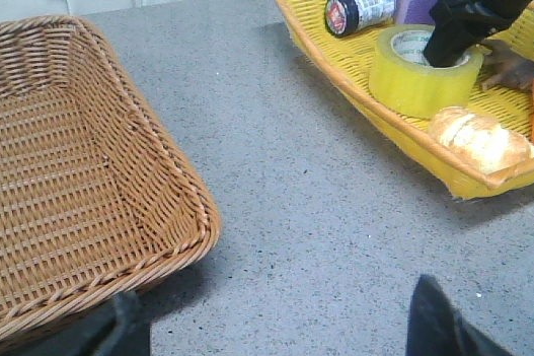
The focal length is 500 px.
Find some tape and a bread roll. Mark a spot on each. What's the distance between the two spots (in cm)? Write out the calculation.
Tape: pixel (414, 88), depth ~ 49.4 cm
Bread roll: pixel (475, 137), depth ~ 41.1 cm
Offset across the image ~ 6.9 cm
Depth offset = 49.4 - 41.1 = 8.3 cm
Straight-line distance = sqrt(offset across the image**2 + depth offset**2) = sqrt(6.9**2 + 8.3**2) = 10.8 cm
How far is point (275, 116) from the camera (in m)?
0.517
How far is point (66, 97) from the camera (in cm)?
48.2
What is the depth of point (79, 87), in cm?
47.4
